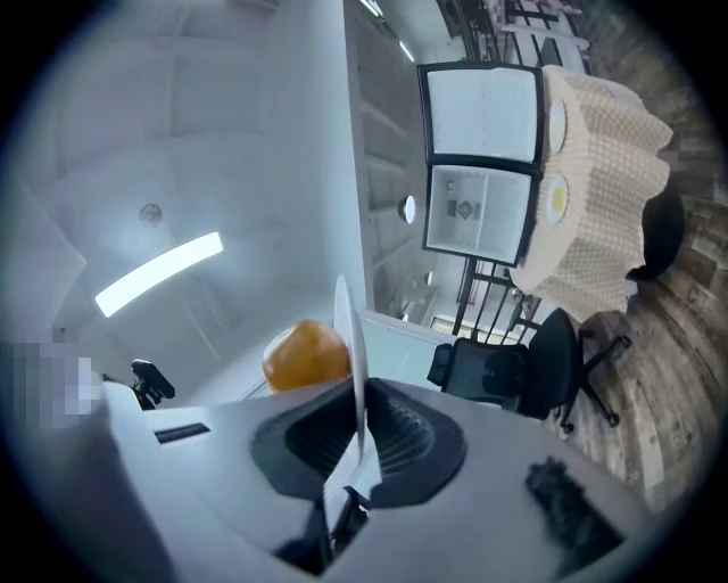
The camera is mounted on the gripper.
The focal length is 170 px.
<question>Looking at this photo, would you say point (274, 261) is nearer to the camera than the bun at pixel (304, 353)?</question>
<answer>Nope</answer>
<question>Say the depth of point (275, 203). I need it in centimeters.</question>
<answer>Looks like 243.7cm.</answer>
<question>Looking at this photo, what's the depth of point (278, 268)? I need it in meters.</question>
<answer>Close to 2.729m.</answer>
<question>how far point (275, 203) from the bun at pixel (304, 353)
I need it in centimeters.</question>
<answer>310.9cm</answer>
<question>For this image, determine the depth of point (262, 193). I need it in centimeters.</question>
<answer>It's 220.5cm away.</answer>
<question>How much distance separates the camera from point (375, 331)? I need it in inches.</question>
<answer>Somewhere near 79.8in.</answer>
